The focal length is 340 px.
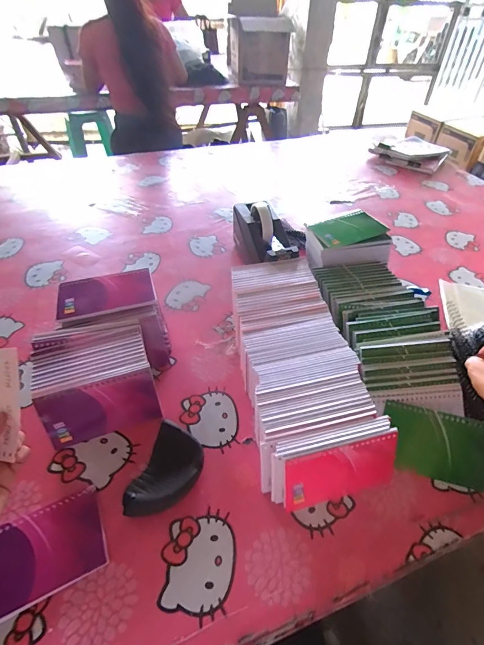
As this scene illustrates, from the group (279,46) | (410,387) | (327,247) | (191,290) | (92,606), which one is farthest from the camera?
(279,46)

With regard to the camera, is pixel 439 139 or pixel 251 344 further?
pixel 439 139

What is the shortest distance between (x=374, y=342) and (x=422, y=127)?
2.35 m

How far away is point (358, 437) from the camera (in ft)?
1.19

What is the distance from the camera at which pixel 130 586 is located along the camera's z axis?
13.41 inches

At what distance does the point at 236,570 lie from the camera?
13.68 inches

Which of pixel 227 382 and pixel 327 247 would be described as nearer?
pixel 227 382

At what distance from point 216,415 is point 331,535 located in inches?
7.45

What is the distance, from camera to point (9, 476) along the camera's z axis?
35.4 centimetres

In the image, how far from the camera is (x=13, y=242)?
28.44 inches

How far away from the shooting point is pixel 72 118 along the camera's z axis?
227.6 cm

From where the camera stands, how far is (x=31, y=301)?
2.004 ft

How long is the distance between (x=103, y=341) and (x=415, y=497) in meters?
0.42

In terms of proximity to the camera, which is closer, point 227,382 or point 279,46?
point 227,382

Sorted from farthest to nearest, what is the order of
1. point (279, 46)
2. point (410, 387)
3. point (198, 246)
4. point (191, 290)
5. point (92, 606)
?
point (279, 46)
point (198, 246)
point (191, 290)
point (410, 387)
point (92, 606)

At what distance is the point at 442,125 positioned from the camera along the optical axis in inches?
78.67

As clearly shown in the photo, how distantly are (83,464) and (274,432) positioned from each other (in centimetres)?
23.5

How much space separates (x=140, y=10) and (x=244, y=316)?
1.51 metres

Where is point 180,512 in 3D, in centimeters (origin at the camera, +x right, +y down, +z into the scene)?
(-6.7, 20.7, 38.0)

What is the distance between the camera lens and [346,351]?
434 mm

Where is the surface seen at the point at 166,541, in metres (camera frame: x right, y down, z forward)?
(-0.079, 0.228, 0.362)

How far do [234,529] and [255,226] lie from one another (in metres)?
0.48

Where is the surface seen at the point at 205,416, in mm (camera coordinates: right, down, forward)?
(-49, 126, 459)
